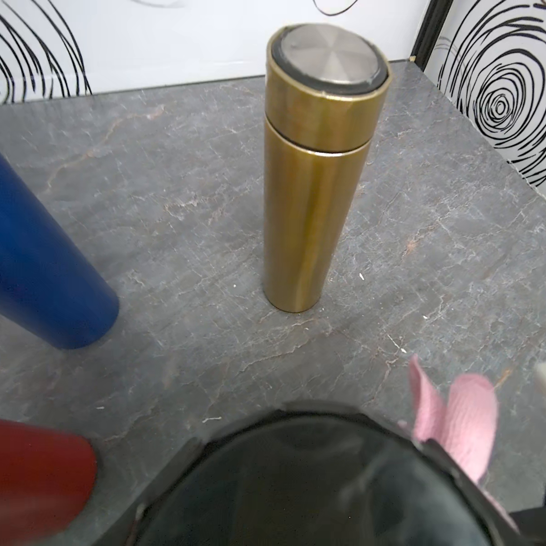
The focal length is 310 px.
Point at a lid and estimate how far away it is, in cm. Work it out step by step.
Pixel: (320, 53)
Opposite edges: (278, 38), (384, 81)
Size in pixels = √((384 - 278)² + (81 - 38)²) = 114 px
Actual size ≈ 5.5 cm
Distance from the camera = focal length × actual size / size in pixels = 310 × 5.5 / 114 = 15.0 cm
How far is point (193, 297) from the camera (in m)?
0.313
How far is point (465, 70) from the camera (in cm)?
59.1
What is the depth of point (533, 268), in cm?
40.0
